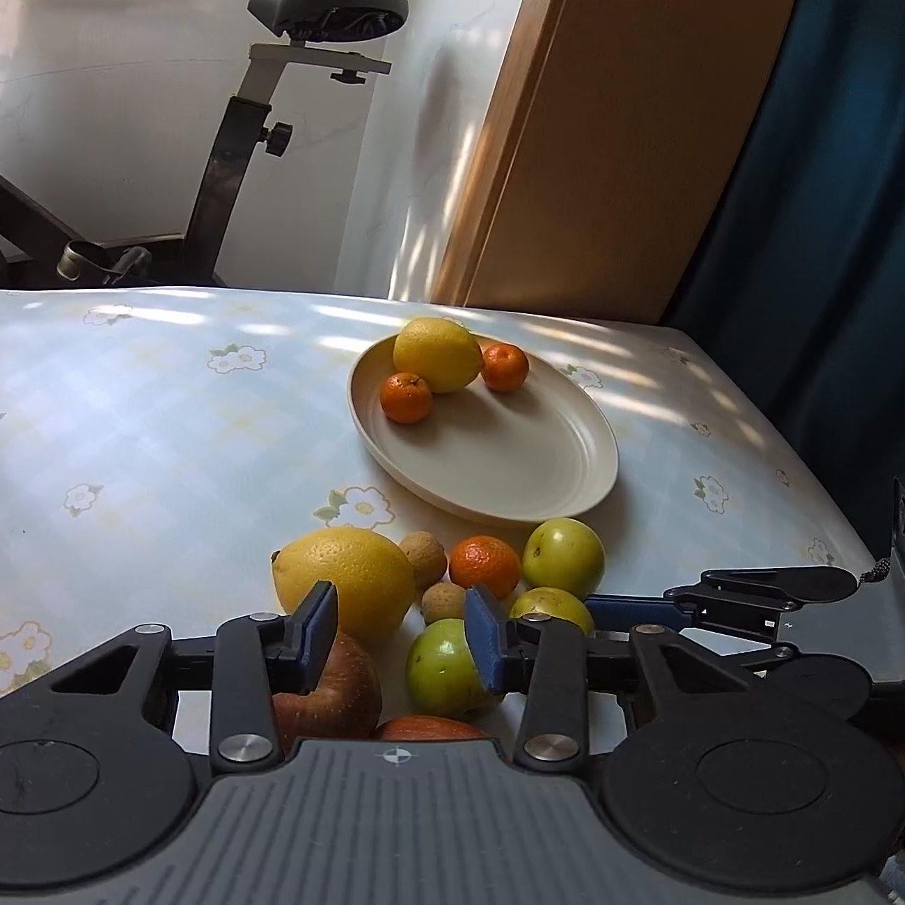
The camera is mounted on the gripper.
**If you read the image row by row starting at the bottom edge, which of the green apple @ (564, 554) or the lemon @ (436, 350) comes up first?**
the green apple

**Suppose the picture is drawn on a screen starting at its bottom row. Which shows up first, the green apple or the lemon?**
the green apple

